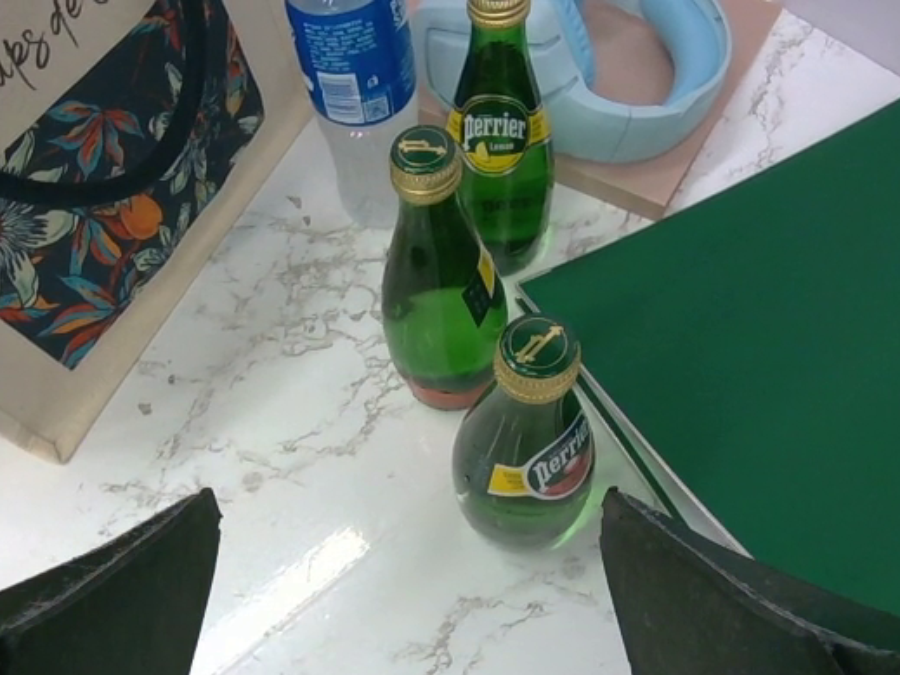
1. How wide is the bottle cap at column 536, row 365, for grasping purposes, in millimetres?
roughly 25 millimetres
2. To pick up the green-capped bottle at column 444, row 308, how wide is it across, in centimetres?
roughly 5.0 centimetres
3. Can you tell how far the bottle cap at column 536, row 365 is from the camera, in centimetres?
roughly 21.6 centimetres
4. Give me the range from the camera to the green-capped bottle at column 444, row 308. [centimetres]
roughly 31.6 centimetres
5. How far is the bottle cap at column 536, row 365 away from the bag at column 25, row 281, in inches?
roughly 12.1 inches
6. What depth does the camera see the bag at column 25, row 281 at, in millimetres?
roughly 375 millimetres
